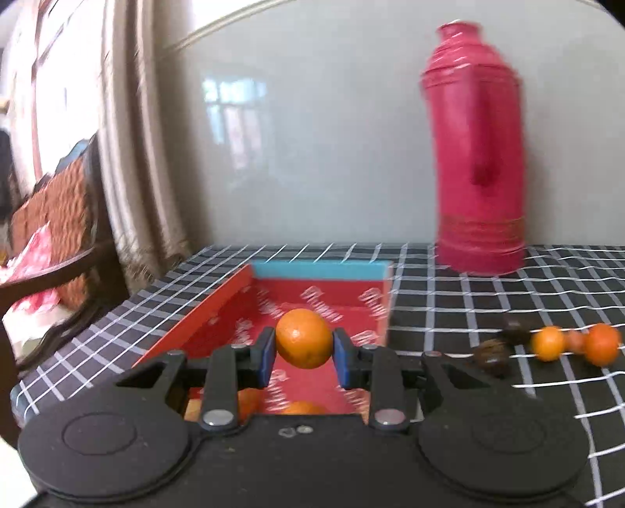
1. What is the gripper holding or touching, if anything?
The gripper is holding a small orange fruit between its two fingers.
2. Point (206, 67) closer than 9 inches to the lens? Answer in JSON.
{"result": false}
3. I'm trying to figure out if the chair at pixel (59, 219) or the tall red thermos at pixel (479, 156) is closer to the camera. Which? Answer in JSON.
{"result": "tall red thermos"}
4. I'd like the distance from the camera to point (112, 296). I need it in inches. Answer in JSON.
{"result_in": 27.2}
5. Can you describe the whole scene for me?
A black gripper is in front of a table with a black and white grid-patterned covering, with a red open box and a tall pinkish-red container on it. A few small round fruits and dark objects lie on the right side of the table. On the left there is a chair with a woven back near a curtain and a bright window.
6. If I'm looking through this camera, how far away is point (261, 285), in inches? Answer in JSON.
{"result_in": 14.3}
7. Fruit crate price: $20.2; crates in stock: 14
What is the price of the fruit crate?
The fruit crate costs $20.2.
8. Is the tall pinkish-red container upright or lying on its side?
Standing upright
